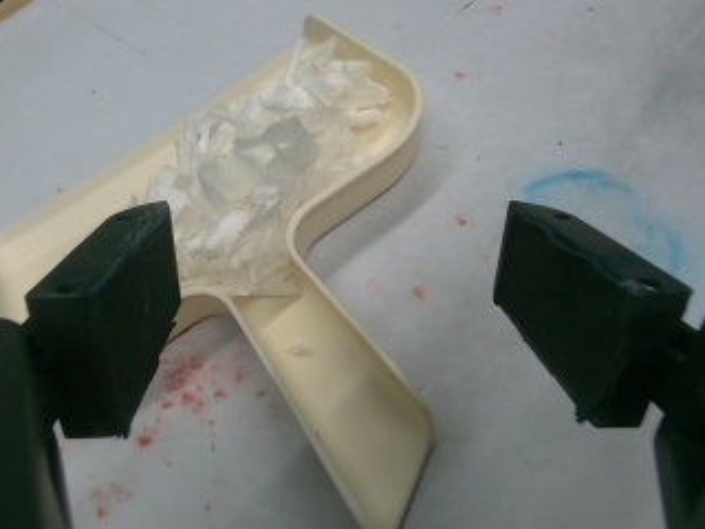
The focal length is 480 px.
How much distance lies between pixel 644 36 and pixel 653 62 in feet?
0.051

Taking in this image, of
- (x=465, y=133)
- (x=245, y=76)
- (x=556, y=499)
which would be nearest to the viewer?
(x=556, y=499)

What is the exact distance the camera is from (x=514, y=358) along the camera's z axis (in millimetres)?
133

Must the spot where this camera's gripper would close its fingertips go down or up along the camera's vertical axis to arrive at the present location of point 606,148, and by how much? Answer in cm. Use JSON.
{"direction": "up", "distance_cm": 3.4}

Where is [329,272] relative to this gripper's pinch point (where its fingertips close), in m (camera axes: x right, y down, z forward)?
(-0.004, 0.007, 0.050)

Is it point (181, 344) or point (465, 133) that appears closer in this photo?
point (181, 344)

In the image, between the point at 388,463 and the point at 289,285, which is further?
the point at 289,285

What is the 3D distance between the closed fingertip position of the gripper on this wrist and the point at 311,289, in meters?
0.047

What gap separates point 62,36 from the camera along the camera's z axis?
0.287 meters

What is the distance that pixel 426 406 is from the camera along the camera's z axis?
127mm

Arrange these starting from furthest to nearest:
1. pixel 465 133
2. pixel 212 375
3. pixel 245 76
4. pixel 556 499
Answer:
pixel 245 76, pixel 465 133, pixel 212 375, pixel 556 499

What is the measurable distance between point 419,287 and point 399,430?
4.3 cm

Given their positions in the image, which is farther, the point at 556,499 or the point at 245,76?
the point at 245,76

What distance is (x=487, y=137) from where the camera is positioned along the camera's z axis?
6.96 inches

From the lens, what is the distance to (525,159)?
16.8 centimetres

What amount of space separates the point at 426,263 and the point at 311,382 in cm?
5.1

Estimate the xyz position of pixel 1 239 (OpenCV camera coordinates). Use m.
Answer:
(-0.155, -0.011, 0.197)

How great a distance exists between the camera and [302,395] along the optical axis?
137 mm

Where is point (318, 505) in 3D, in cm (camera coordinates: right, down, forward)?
(-0.9, 6.1, 12.1)

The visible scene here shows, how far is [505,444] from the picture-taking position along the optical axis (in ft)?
0.400

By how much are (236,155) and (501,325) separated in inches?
3.81

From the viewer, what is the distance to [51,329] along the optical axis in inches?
2.60

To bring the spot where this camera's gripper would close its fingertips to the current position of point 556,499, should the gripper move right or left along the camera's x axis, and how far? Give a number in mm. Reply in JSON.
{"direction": "right", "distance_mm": 51}

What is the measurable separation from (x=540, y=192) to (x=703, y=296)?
52 mm

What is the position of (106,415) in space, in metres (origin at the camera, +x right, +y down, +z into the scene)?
(-0.038, 0.023, 0.070)

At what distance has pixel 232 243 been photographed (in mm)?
146

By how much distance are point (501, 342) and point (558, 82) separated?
108 mm
